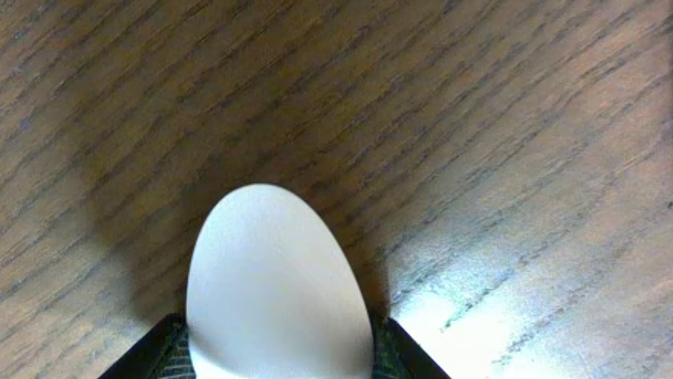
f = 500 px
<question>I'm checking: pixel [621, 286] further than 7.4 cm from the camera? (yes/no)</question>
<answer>Yes</answer>
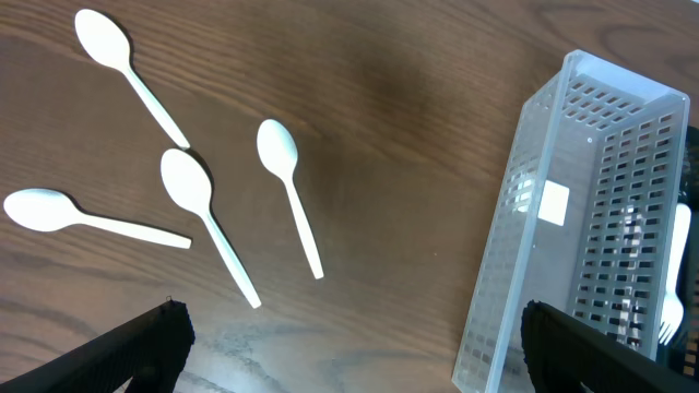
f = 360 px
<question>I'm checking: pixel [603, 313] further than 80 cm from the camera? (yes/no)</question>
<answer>No</answer>
